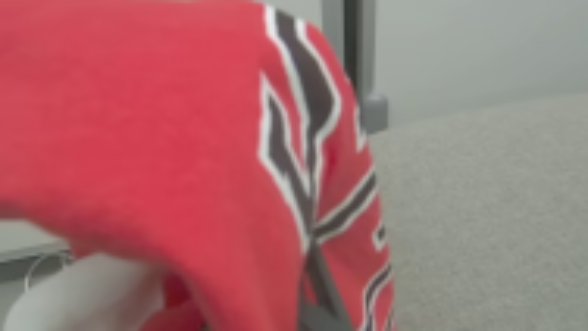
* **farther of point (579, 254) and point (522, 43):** point (522, 43)
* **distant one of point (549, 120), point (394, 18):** point (394, 18)
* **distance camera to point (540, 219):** 315 millimetres
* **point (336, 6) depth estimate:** 677 millimetres
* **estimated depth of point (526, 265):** 286 millimetres
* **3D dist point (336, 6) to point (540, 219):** 447 millimetres
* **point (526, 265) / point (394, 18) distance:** 489 millimetres
